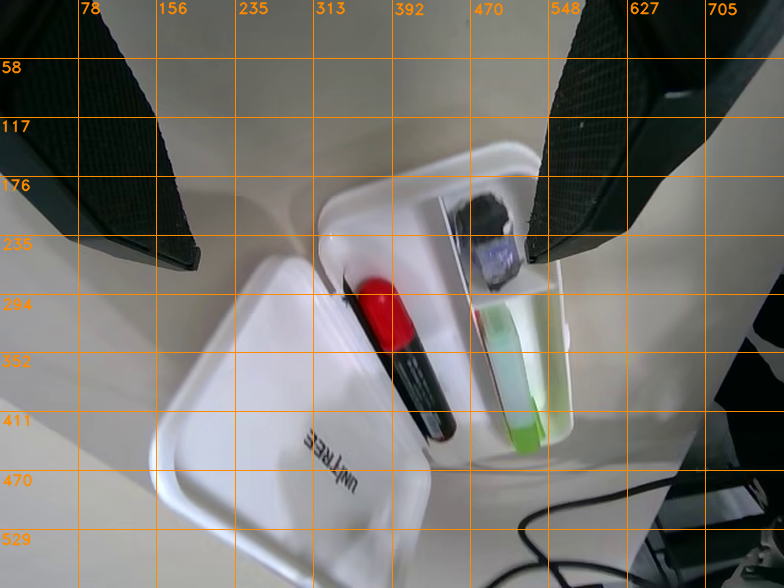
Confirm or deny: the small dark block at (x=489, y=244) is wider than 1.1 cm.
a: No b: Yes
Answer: b
